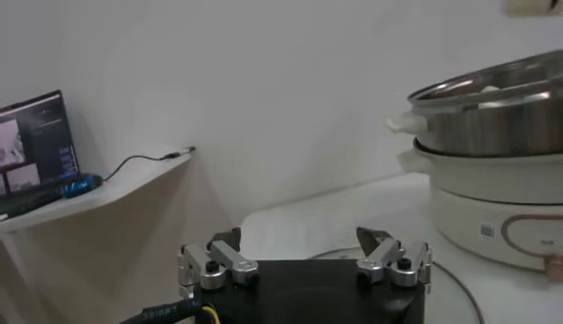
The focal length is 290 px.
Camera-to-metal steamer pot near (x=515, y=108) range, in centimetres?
28.9
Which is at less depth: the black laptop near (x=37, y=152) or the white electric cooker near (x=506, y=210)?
white electric cooker
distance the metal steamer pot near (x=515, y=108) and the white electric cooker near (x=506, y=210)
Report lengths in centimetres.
11.8
